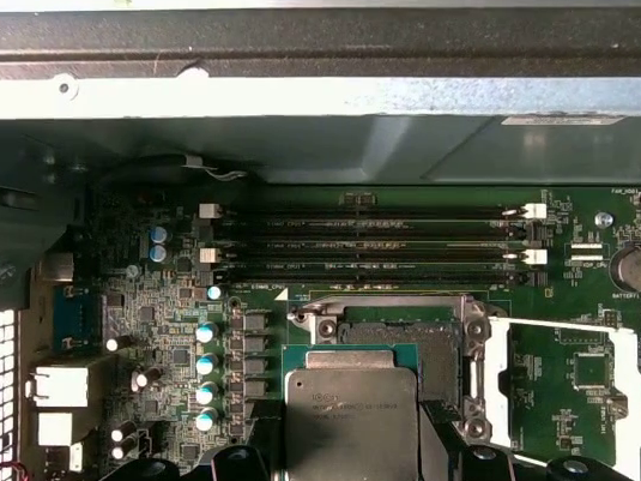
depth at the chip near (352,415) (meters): 0.150
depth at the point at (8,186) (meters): 0.149
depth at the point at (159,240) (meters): 0.223
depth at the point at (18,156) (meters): 0.150
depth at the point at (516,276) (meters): 0.215
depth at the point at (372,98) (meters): 0.081
